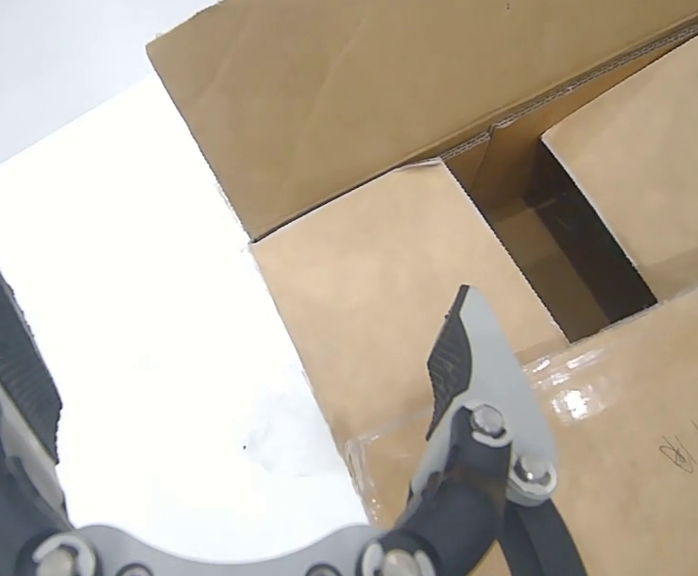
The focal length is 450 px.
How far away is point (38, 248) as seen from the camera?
39.2 centimetres

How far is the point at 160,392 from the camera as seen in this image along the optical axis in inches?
14.27

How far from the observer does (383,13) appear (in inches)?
9.47

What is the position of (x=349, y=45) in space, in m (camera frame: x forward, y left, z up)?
(0.241, -0.002, 0.129)

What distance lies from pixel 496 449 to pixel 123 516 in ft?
1.197

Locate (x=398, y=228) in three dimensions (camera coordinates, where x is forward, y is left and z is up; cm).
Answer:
(25.8, -2.6, 3.2)

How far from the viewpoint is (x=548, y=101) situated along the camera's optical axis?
0.284 metres

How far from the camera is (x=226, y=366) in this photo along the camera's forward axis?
366 millimetres

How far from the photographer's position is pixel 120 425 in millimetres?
357

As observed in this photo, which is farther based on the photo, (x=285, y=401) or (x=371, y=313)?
(x=285, y=401)

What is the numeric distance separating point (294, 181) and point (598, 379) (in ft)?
0.573

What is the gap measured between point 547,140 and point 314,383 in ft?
0.705

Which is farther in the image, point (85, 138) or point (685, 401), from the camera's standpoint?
point (85, 138)

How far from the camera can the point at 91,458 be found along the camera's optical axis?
1.154ft

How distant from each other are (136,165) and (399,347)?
0.319 m

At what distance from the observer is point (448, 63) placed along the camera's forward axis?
258 millimetres

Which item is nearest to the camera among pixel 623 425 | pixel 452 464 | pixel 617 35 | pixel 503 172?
pixel 452 464

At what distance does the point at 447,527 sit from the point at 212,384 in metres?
0.316

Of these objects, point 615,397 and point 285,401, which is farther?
point 285,401

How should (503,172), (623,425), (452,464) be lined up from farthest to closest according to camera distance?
(503,172), (623,425), (452,464)

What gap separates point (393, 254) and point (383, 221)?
20mm

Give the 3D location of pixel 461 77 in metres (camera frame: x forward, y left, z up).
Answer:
(0.263, -0.061, 0.116)

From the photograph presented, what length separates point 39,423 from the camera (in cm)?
8.7
